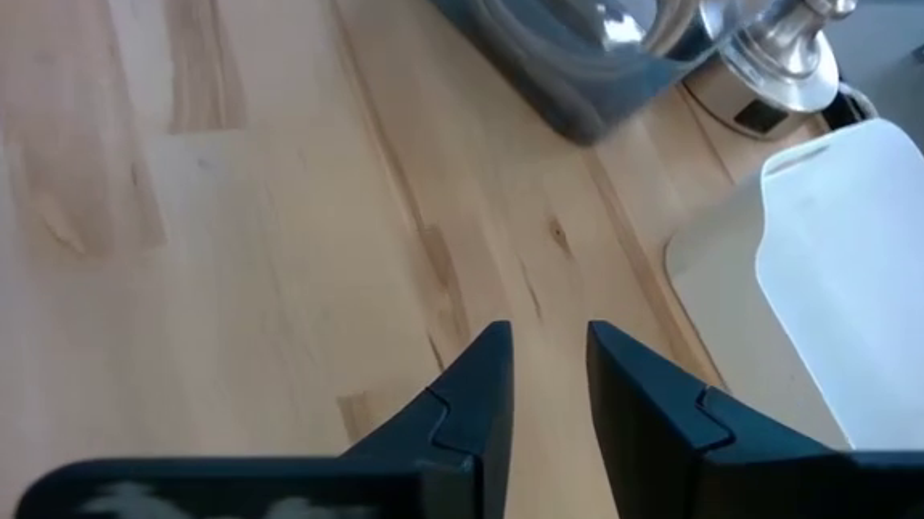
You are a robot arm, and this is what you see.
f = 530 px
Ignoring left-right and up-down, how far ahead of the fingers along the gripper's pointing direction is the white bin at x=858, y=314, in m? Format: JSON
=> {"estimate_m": 0.201}
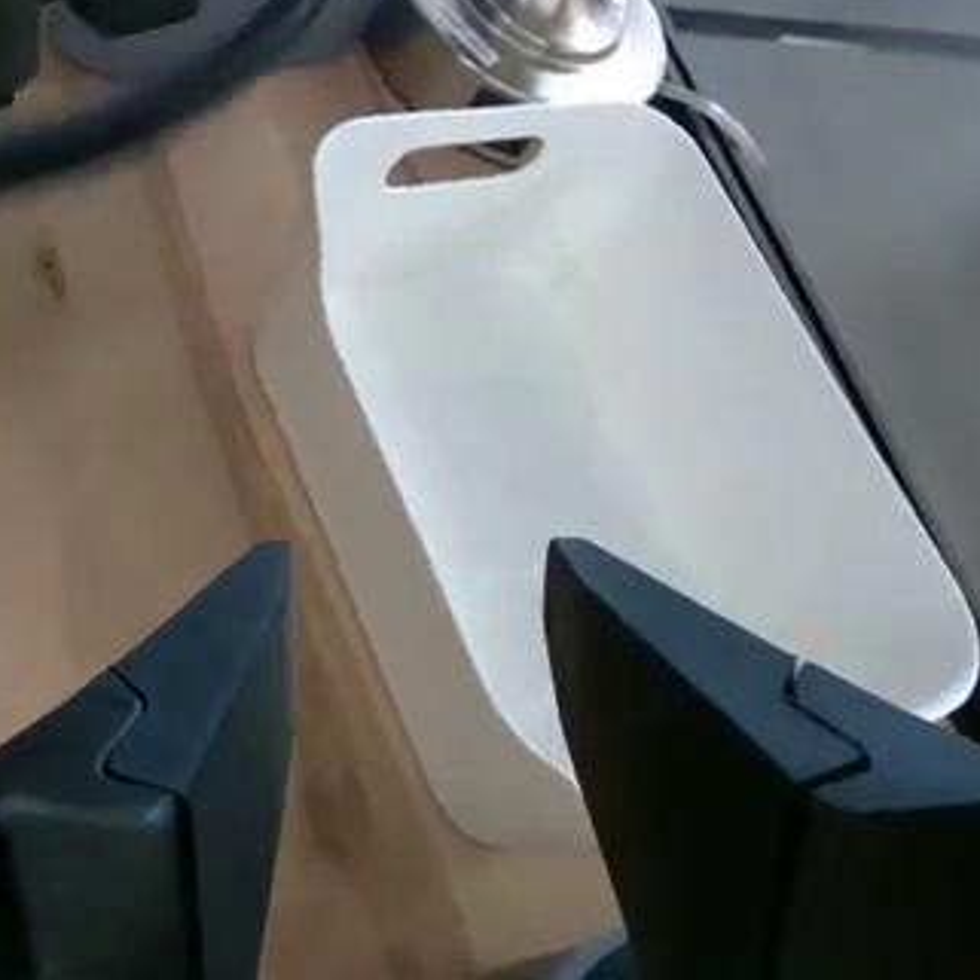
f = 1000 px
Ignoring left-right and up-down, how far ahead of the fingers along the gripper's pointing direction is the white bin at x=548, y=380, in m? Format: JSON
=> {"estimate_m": 0.240}
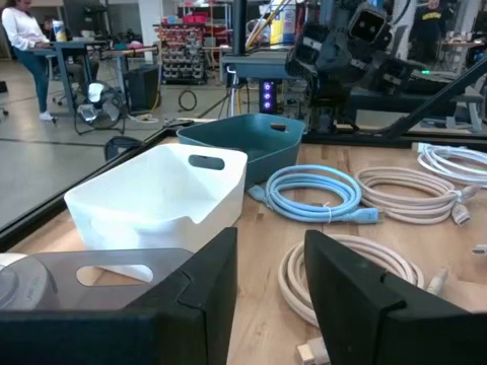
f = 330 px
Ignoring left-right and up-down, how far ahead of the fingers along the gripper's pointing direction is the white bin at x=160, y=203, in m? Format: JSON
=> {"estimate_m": 0.276}
